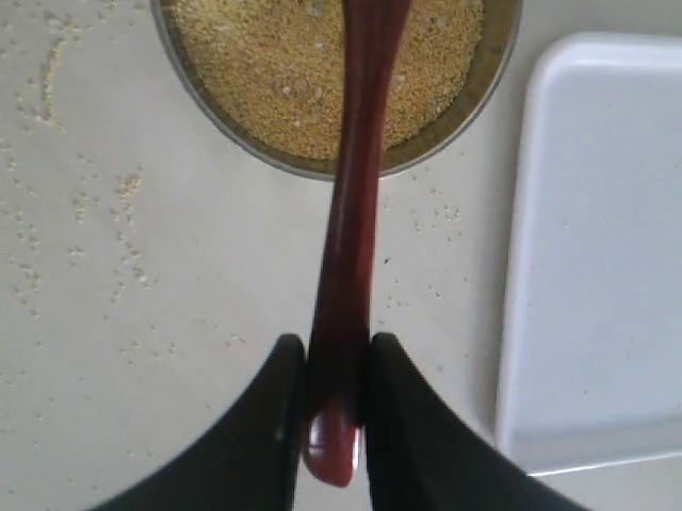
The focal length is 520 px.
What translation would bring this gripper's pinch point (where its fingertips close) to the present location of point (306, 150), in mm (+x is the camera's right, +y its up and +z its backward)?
(-13, 67, -101)

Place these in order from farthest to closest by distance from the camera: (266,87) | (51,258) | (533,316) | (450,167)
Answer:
(533,316) > (450,167) > (51,258) > (266,87)

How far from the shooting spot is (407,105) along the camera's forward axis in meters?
0.226

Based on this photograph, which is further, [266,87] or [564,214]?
[564,214]

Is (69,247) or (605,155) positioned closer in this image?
(69,247)

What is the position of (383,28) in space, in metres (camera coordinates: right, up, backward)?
(0.009, 0.039, -0.101)

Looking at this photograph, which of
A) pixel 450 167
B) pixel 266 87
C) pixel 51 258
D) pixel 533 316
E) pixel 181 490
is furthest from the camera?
pixel 533 316

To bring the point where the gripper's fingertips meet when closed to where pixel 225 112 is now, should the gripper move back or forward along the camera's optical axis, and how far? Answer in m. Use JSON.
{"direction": "forward", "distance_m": 0.086}

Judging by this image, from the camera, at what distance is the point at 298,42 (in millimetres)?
218

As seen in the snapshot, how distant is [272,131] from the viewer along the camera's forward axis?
0.215 m

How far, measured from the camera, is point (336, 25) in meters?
0.221

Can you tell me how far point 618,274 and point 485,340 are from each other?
9.2 centimetres

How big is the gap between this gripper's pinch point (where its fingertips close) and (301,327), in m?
0.169

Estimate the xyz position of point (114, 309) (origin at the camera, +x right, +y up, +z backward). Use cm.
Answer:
(-11.1, -3.8, -26.3)

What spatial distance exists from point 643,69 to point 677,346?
0.589 feet

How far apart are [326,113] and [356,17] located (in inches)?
4.76

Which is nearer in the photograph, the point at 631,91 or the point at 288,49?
the point at 288,49

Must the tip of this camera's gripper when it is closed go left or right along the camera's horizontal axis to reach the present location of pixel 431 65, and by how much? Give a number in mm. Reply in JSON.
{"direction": "right", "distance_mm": 40}

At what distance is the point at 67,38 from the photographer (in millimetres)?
231

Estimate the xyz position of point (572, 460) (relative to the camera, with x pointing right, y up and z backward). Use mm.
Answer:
(150, -145, -339)

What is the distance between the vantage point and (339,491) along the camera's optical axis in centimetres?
31.4

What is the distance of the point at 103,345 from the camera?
0.871ft

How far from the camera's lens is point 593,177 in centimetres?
30.3

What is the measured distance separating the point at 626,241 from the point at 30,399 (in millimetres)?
339

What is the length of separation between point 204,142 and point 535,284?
0.203m

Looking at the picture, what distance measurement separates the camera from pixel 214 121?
0.190 m

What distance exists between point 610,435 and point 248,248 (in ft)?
0.877
